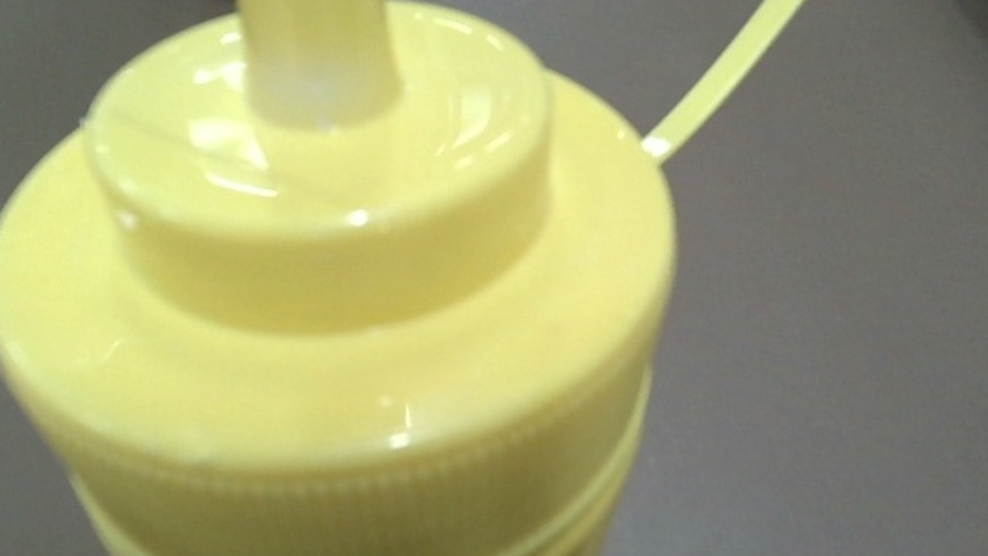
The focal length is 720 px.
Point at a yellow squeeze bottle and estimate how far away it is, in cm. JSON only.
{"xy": [323, 304], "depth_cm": 7.6}
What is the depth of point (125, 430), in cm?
7.1
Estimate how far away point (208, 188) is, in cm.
7.5
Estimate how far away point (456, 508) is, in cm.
7.7
